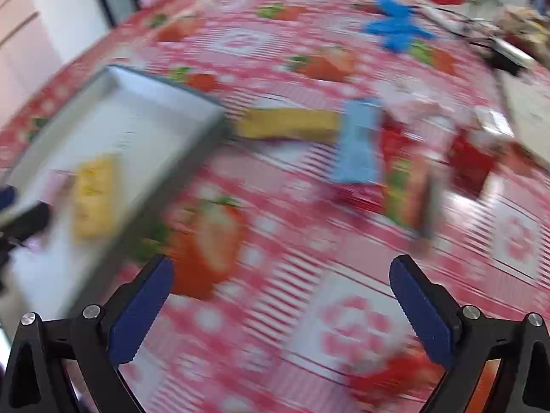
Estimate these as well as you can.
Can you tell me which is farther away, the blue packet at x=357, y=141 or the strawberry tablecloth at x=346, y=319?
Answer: That's the blue packet.
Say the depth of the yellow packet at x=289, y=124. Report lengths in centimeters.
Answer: About 21cm.
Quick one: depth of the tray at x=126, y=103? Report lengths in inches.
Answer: About 10in.
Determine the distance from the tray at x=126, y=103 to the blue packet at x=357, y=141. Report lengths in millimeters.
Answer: About 256mm apart.
